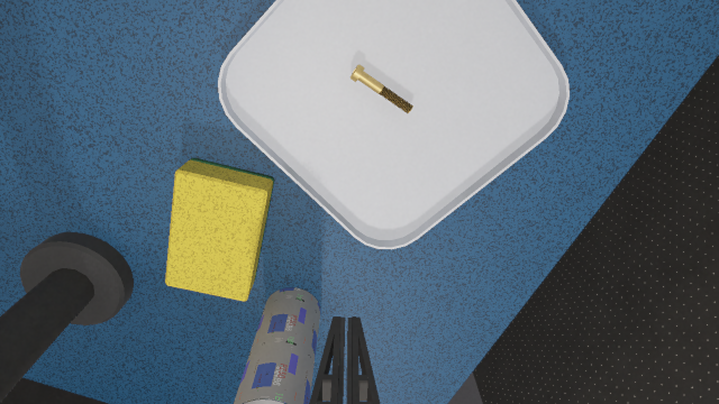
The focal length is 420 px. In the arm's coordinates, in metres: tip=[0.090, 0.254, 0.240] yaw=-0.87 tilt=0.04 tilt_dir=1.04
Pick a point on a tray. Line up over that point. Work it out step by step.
Tray: at (369, 141)
Where the gripper would land: (352, 158)
Gap right in the image ≈ 0.012 m
Gap up in the image ≈ 0.015 m
Image right, in the arm's axes = (cos(yaw), sin(yaw)) = (cos(-0.87), sin(-0.87)) = (0.645, -0.764)
Image up, in the arm's axes = (-sin(yaw), cos(yaw)) = (0.764, 0.645)
Move = gap right * image right + gap up * image up = 0.012 * (0.645, -0.764) + 0.015 * (0.764, 0.645) = (0.019, 0.001) m
New position = tip + move = (0.090, 0.254) + (0.019, 0.001) = (0.109, 0.255) m
Distance to move = sqrt(0.019^2 + 0.001^2) = 0.019 m
Lined up before moving (within 0.02 m)? 0.019 < 0.02, so yes
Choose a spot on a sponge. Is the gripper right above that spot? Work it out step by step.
Sponge: at (217, 228)
Where the gripper would land: (352, 158)
Gap right in the image ≈ -0.106 m
Gap up in the image ≈ -0.052 m
Image right, in the arm's axes = (cos(yaw), sin(yaw)) = (cos(-0.87), sin(-0.87)) = (0.645, -0.764)
Image up, in the arm's axes = (-sin(yaw), cos(yaw)) = (0.764, 0.645)
Move = gap right * image right + gap up * image up = -0.106 * (0.645, -0.764) + (-0.052) * (0.764, 0.645) = (-0.108, 0.047) m
New position = tip + move = (0.090, 0.254) + (-0.108, 0.047) = (-0.018, 0.301) m
Distance to move = sqrt((-0.108)^2 + 0.047^2) = 0.118 m
Lined up (within 0.02 m)? 0.118 >= 0.02, so no
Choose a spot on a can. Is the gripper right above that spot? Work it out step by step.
Can: at (282, 350)
Where the gripper would land: (352, 158)
Gap right in the image ≈ -0.049 m
Gap up in the image ≈ -0.128 m
Image right, in the arm's axes = (cos(yaw), sin(yaw)) = (cos(-0.87), sin(-0.87)) = (0.645, -0.764)
Image up, in the arm's axes = (-sin(yaw), cos(yaw)) = (0.764, 0.645)
Move = gap right * image right + gap up * image up = -0.049 * (0.645, -0.764) + (-0.128) * (0.764, 0.645) = (-0.129, -0.045) m
New position = tip + move = (0.090, 0.254) + (-0.129, -0.045) = (-0.039, 0.209) m
Distance to move = sqrt((-0.129)^2 + (-0.045)^2) = 0.137 m
Lined up (within 0.02 m)? 0.137 >= 0.02, so no
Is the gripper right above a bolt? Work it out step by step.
Bolt: at (380, 89)
Where the gripper would land: (352, 158)
Gap right in the image ≈ 0.019 m
Gap up in the image ≈ 0.058 m
Image right, in the arm's axes = (cos(yaw), sin(yaw)) = (cos(-0.87), sin(-0.87)) = (0.645, -0.764)
Image up, in the arm's axes = (-sin(yaw), cos(yaw)) = (0.764, 0.645)
Move = gap right * image right + gap up * image up = 0.019 * (0.645, -0.764) + 0.058 * (0.764, 0.645) = (0.057, 0.023) m
New position = tip + move = (0.090, 0.254) + (0.057, 0.023) = (0.147, 0.277) m
Distance to move = sqrt(0.057^2 + 0.023^2) = 0.061 m
Lined up (within 0.02 m)? 0.061 >= 0.02, so no
